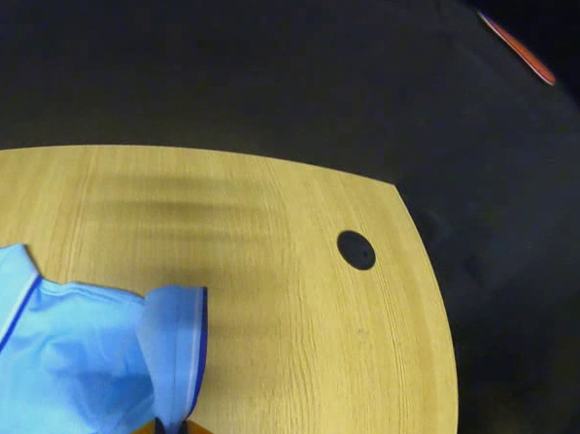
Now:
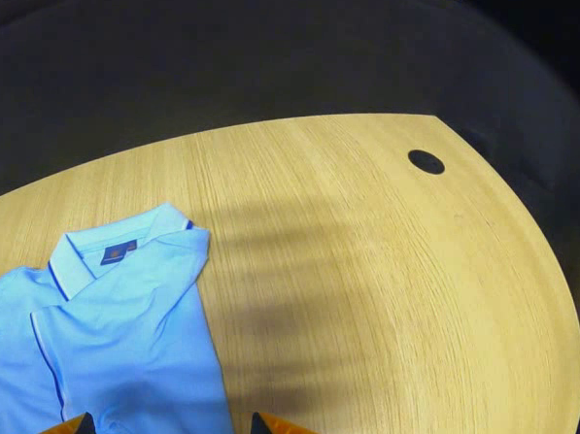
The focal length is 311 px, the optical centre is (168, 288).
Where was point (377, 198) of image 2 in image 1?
[273, 290]
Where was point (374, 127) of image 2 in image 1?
[314, 188]
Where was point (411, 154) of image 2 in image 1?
[341, 237]
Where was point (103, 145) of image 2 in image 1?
out of view
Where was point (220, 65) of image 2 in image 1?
[156, 72]
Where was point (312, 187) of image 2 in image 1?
[199, 258]
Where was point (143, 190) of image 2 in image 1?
[7, 210]
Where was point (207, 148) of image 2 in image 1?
[101, 168]
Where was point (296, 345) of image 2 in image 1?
out of view
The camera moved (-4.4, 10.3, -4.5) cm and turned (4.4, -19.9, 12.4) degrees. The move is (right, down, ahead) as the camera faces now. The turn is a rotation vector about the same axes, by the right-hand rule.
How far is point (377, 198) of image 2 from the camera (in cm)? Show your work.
Same point in image 1: (273, 290)
Lens distortion: too large to triangulate
Depth by eye: about 27.3 cm
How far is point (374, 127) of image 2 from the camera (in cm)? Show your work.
Same point in image 1: (314, 188)
Lens distortion: too large to triangulate
Depth by eye: about 33.0 cm
